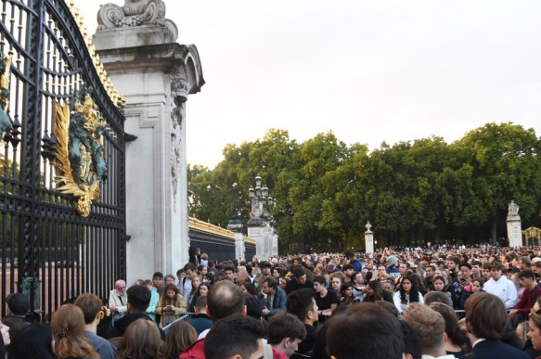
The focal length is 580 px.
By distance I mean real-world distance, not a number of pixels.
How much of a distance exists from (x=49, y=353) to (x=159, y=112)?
6914 millimetres

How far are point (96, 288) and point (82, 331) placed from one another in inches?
169

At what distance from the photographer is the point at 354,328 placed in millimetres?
2033

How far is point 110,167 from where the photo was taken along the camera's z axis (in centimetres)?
894

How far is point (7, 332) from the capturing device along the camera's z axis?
3634 millimetres

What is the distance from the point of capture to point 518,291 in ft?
35.7

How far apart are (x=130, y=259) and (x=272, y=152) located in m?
53.8

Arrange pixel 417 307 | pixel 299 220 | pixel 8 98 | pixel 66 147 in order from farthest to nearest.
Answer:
pixel 299 220, pixel 66 147, pixel 8 98, pixel 417 307

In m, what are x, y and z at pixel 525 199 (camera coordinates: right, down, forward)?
(24.27, 1.98, 56.85)

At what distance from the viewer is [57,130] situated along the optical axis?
6951 millimetres

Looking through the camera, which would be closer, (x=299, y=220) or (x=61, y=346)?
(x=61, y=346)

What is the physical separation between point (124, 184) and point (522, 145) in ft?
188

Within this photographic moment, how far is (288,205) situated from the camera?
6102cm

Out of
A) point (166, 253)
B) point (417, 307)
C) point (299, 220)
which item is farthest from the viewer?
point (299, 220)

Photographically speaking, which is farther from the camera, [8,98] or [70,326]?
[8,98]

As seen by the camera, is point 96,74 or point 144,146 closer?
point 96,74

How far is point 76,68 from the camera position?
7.76m

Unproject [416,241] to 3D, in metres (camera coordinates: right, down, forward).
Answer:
(15.50, 6.65, 62.85)

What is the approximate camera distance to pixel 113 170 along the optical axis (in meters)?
9.12

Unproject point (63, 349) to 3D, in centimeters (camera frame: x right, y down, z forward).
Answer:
(-141, 116, 387)

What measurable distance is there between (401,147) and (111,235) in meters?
54.5

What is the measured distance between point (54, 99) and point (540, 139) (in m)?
61.9

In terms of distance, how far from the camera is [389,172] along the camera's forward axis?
57748 mm
